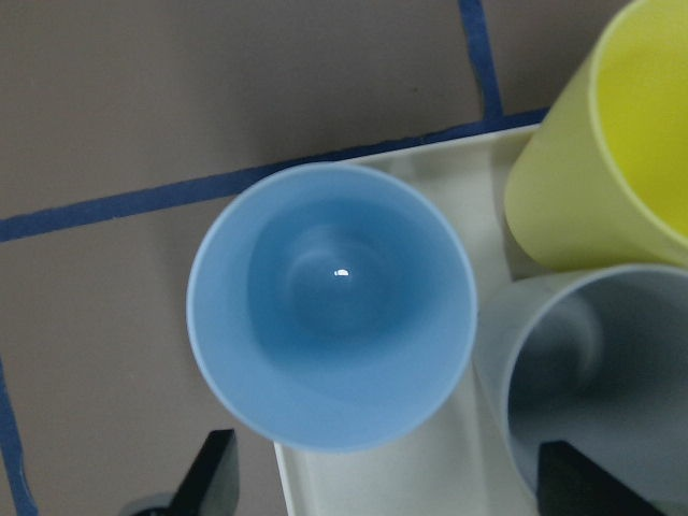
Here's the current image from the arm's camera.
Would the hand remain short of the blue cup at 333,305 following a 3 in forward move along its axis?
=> No
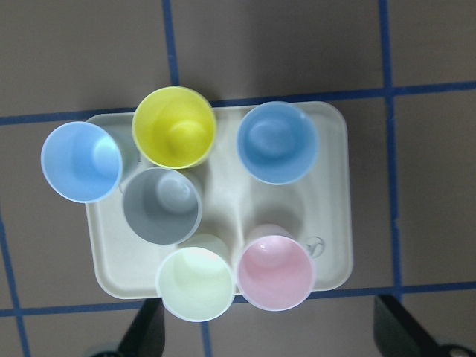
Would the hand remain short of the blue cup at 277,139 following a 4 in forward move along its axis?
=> Yes
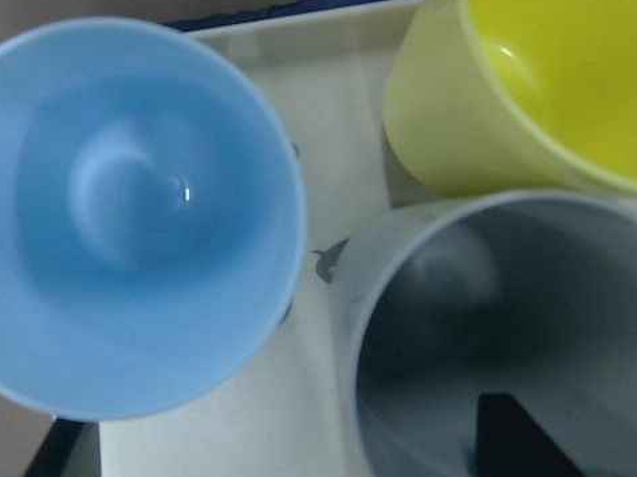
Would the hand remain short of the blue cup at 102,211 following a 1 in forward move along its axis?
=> Yes
